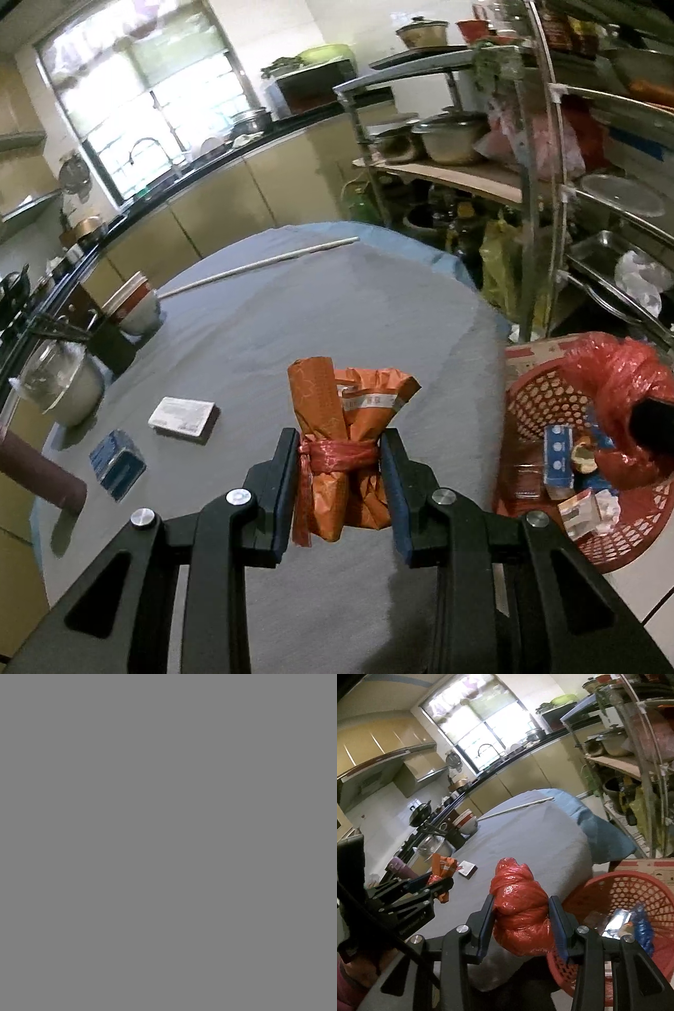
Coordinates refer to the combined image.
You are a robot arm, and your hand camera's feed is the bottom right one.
camera-to-knotted red plastic bag at column 521, row 907 distance	101 millimeters.
distance camera to pixel column 565, row 834	328 millimeters.
pixel column 641, row 777 depth from viewpoint	326 millimeters.
